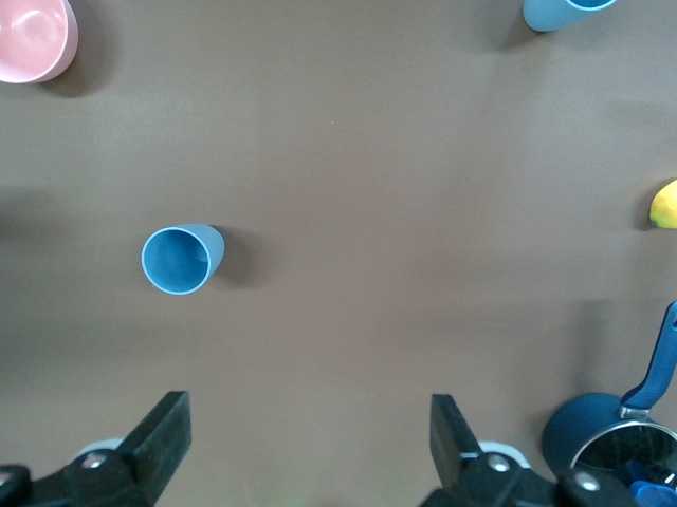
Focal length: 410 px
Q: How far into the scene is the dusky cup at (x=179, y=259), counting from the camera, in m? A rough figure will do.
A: The depth of the dusky cup at (x=179, y=259) is 0.53m.
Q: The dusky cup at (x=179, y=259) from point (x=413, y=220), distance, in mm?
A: The vector from the dusky cup at (x=179, y=259) to point (x=413, y=220) has a length of 312mm.
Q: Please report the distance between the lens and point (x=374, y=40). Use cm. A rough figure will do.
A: Measured from the camera, point (x=374, y=40) is 51cm away.
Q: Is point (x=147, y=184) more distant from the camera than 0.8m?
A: Nope
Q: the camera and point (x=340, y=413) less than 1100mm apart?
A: Yep
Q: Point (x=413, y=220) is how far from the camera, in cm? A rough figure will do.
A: Measured from the camera, point (x=413, y=220) is 56cm away.
